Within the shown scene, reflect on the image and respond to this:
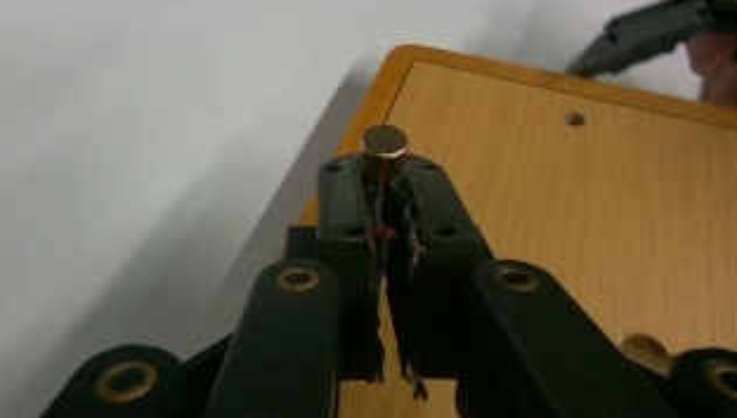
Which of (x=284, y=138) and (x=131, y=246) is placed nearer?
(x=131, y=246)

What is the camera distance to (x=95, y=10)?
5.40 inches

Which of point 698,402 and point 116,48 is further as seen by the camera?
point 116,48

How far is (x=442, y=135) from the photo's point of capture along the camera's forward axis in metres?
0.15

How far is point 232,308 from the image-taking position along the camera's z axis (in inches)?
4.85

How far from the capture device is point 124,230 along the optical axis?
118mm

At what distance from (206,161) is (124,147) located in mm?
21

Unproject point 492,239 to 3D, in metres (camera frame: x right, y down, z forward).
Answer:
(0.028, 0.007, 0.122)

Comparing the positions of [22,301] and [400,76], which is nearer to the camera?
[22,301]

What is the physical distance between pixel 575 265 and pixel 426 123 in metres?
0.06

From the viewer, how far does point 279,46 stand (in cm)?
16.6

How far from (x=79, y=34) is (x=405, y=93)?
0.09 meters

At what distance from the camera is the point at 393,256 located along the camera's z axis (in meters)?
0.09

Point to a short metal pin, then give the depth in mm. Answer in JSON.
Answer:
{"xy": [386, 145], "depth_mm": 88}

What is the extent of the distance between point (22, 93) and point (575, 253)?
0.460 ft

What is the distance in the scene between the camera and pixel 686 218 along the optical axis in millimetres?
133

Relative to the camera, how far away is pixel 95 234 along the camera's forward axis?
4.48 inches

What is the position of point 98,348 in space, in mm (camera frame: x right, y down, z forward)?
(-57, 30, 106)
